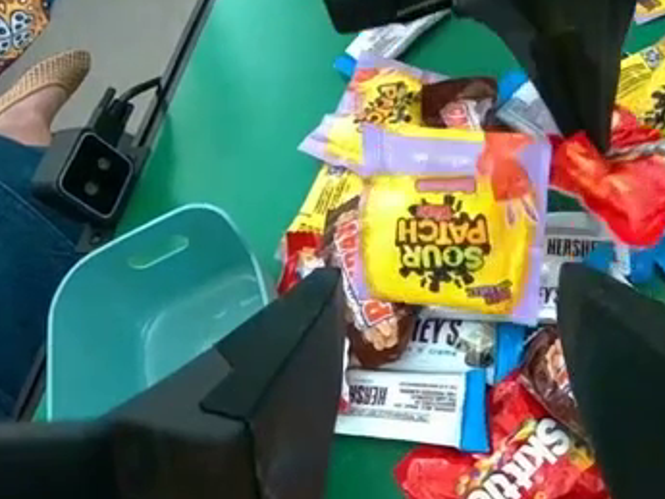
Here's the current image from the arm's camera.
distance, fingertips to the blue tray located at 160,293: 27.3 centimeters
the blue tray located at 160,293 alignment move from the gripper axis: 13.4 centimeters left; 11.4 centimeters down
